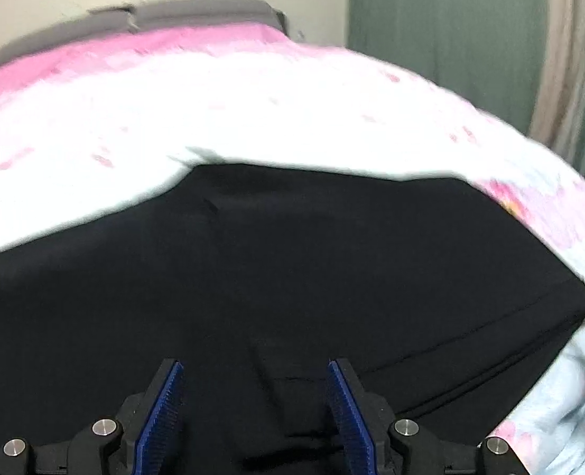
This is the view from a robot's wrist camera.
**Given 70 mm, is point (x=465, y=391) nearer the camera than that? Write 1 for yes and 0 for no.**
0

**Estimate the camera's range to point (x=414, y=57). Use mm. No need to be exact.**
1671

**Quick one: point (x=407, y=304) or point (x=47, y=434), which is farther out from the camera?**
point (x=407, y=304)

**Distance from point (x=450, y=407) to point (x=465, y=391)? Use mm. No need to be exact.**
14

